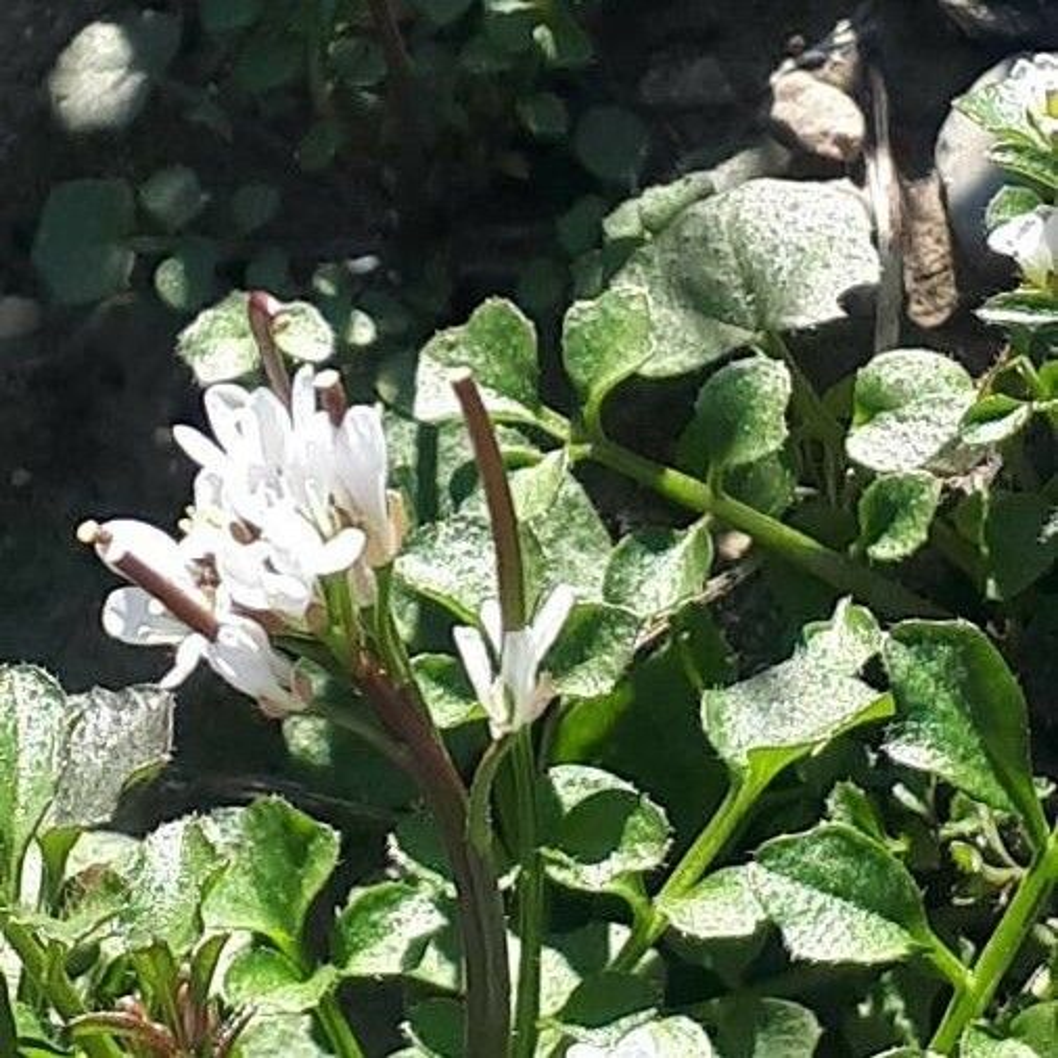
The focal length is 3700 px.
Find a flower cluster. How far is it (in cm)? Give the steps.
Pixel: (260, 534)
Opposite edges: (164, 684), (356, 408)
Size in pixels = sqrt((356 - 164)**2 + (684 - 408)**2) = 336 px
Physical size ~ 1.4 cm
Distance from the camera = focal length * physical size / size in pixels = 3700 * 1.4 / 336 = 15.4 cm
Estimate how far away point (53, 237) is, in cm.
23.4
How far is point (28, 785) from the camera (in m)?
0.185
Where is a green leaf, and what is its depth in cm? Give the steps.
Pixel: (751, 268)
Opposite edges: (651, 312), (868, 218)
Size in pixels = sqrt((868 - 651)**2 + (312 - 218)**2) = 236 px
Physical size ~ 1.4 cm
Distance from the camera = focal length * physical size / size in pixels = 3700 * 1.4 / 236 = 21.9 cm
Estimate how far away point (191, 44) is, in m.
0.252
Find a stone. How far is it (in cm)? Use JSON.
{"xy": [816, 118], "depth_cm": 23.5}
